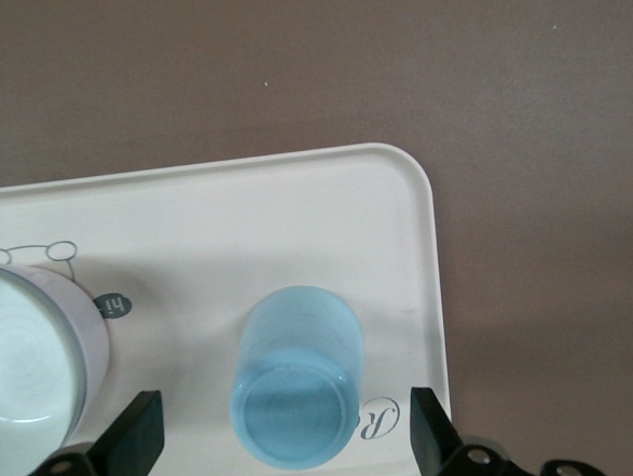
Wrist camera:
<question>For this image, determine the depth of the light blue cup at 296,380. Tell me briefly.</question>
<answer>Close to 163 millimetres.</answer>
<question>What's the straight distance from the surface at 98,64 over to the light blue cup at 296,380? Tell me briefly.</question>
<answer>214 millimetres or so.</answer>
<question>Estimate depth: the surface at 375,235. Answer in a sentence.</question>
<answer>It's roughly 252 millimetres from the lens.</answer>
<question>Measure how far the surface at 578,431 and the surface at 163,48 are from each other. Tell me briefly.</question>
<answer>About 351 millimetres.</answer>
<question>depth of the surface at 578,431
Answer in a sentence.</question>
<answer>It's roughly 268 millimetres from the lens.</answer>
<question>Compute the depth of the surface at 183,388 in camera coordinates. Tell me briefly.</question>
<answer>Looks like 262 millimetres.</answer>
